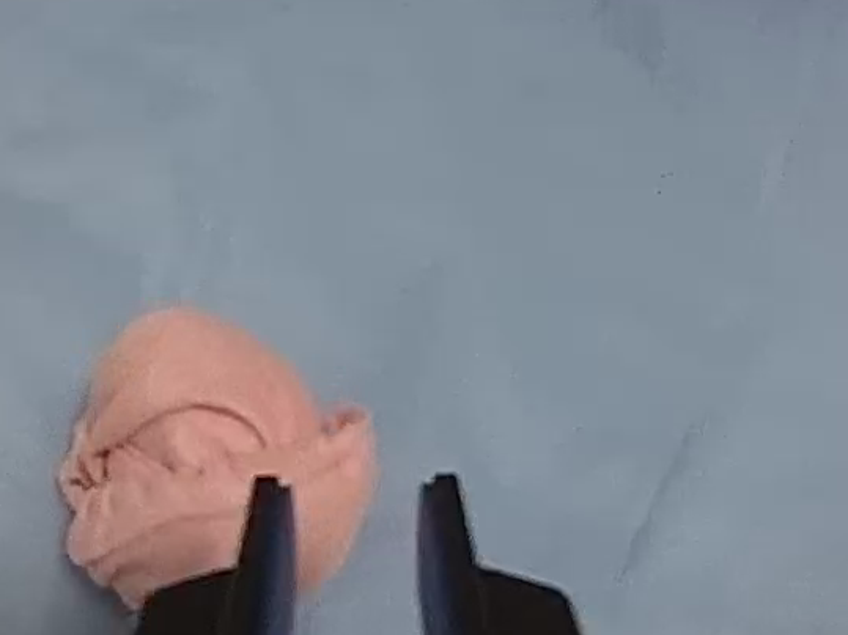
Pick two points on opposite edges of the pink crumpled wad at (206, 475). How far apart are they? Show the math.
Actual span ≈ 6.3 cm
Edge pixels: (74, 424), (357, 534)
Span in the image = √((357 - 74)² + (534 - 424)²) = 304 px
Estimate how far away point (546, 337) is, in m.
0.26
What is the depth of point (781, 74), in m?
0.35
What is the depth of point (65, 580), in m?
0.20
